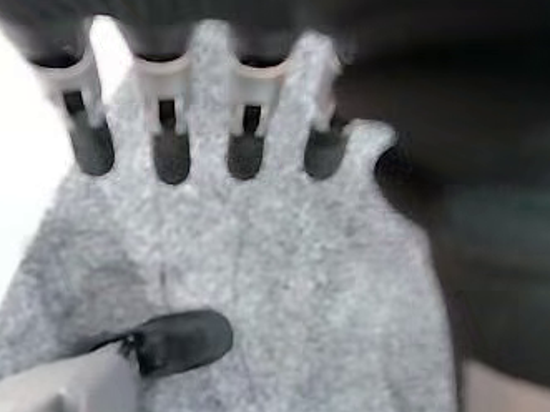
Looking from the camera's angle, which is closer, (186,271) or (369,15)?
(369,15)

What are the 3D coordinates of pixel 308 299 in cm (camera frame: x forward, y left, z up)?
(63.4, -4.0, -11.4)

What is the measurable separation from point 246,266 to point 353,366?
17.6 centimetres

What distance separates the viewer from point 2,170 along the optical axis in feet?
1.998

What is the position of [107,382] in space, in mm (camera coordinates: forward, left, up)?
(337, 115, -121)

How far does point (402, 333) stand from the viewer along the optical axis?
64.5cm

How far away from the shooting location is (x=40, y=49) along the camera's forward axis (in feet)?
0.339

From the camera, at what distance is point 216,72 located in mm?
671

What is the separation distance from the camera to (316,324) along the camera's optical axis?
0.629 metres

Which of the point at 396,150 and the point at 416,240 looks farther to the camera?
the point at 416,240

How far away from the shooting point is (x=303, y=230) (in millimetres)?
650

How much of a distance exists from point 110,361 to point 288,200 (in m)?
0.332

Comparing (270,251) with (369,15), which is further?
(270,251)

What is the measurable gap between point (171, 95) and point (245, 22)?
39mm

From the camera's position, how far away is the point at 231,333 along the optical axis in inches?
23.79

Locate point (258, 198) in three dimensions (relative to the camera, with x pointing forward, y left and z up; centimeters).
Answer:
(64.9, 2.1, 0.8)

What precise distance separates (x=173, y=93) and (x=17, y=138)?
0.573m

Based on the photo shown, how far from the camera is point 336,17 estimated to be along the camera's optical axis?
2.50 inches

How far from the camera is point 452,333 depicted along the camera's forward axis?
0.066m

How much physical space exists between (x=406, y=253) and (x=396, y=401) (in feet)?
0.591

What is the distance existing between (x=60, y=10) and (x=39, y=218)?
22.71 inches
